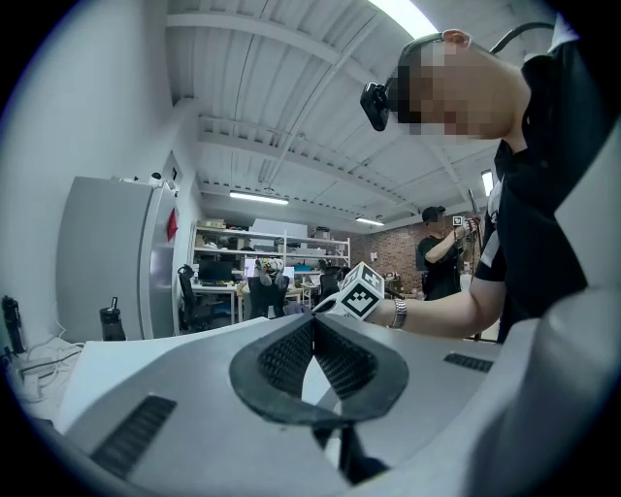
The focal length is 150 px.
<question>closer to camera: the point at (306, 228) or the point at (275, 184)?</question>
<answer>point at (275, 184)</answer>
<question>At what distance from the camera does the point at (416, 325) appear? In feet, please. Just the number.</question>
<answer>0.8</answer>
<question>Please report the distance between the lens and the point at (244, 218). In feet, please. Just the number.</question>
<answer>12.5</answer>
<question>Which lies at a shorter distance from the camera: the point at (388, 249) or the point at (237, 137)?</question>
<answer>point at (237, 137)</answer>
<question>Find the depth of the point at (208, 249). In feet, please. Just the number.</question>
<answer>8.5</answer>
